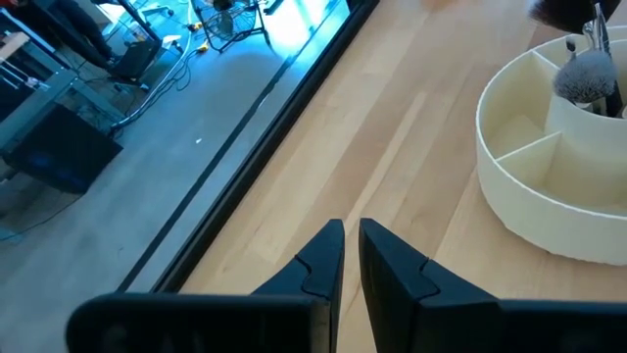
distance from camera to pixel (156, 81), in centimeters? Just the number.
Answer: 283.8
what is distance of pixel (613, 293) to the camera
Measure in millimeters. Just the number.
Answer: 220
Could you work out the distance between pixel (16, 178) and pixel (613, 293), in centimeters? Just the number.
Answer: 345.0
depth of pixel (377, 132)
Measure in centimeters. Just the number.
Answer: 38.5
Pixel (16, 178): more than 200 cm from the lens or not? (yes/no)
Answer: Yes
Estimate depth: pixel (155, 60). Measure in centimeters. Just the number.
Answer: 298.8
